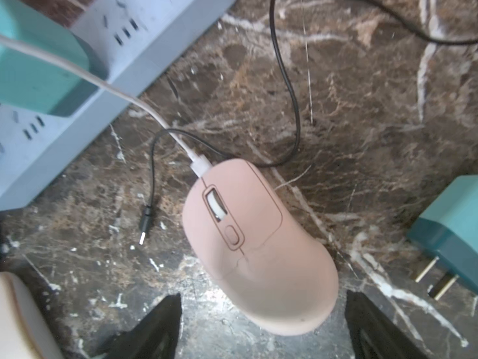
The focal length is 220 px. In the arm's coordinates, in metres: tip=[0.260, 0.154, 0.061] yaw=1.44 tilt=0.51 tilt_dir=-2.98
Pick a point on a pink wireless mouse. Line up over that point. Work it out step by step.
Pink wireless mouse: at (256, 247)
Where the gripper would land: (269, 290)
Error right in the image ≈ -0.007 m
Error up in the image ≈ 0.019 m
Image right, in the arm's axes = (cos(yaw), sin(yaw)) = (cos(1.44), sin(1.44)) = (0.130, 0.991)
Image up, in the arm's axes = (-sin(yaw), cos(yaw)) = (-0.991, 0.130)
Move = error right × image right + error up × image up = -0.007 × (0.130, 0.991) + 0.019 × (-0.991, 0.130) = (-0.020, -0.004) m
Goal = tip + move = (0.260, 0.154) + (-0.020, -0.004) = (0.240, 0.150) m
Distance to move = √((-0.020)² + (-0.004)²) = 0.02040 m
Already lined up (within 0.02 m)? 0.02040 ≥ 0.02, so no
